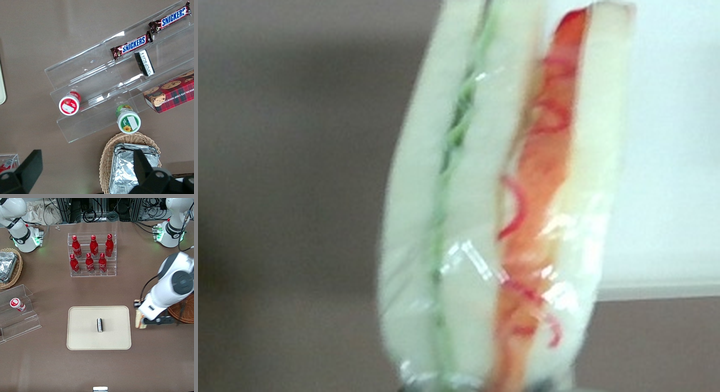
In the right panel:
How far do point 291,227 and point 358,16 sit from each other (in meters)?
0.134

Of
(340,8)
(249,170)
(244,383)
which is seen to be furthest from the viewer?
(244,383)

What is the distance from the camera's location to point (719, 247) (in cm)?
40.3

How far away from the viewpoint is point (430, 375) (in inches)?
4.85

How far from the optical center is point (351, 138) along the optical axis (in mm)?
396

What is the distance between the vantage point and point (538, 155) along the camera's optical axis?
139 millimetres

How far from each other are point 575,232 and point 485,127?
3.2 centimetres

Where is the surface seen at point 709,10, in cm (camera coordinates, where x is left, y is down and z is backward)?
(-14.5, -10.8, -35.7)

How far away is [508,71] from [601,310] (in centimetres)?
29.9

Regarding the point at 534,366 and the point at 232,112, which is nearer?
the point at 534,366

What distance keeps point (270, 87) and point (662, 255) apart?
25.5 centimetres

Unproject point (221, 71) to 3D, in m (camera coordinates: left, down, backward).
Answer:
(0.131, -0.071, -0.388)

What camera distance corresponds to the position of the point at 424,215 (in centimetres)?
13.5

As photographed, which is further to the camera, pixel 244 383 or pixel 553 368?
pixel 244 383

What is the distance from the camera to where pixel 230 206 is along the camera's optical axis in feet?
1.353

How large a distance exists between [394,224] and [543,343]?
38 millimetres

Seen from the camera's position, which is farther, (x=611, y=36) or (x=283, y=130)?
(x=283, y=130)

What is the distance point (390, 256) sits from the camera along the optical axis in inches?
5.22

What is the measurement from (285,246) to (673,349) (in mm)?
257

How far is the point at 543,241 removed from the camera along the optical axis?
5.10 inches

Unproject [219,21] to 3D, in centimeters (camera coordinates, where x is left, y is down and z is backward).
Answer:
(13.0, -9.7, -37.9)

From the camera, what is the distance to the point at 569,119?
0.144 meters

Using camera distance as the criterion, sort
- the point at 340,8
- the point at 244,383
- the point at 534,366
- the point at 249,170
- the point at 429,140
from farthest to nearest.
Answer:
the point at 244,383 > the point at 249,170 > the point at 340,8 > the point at 429,140 > the point at 534,366
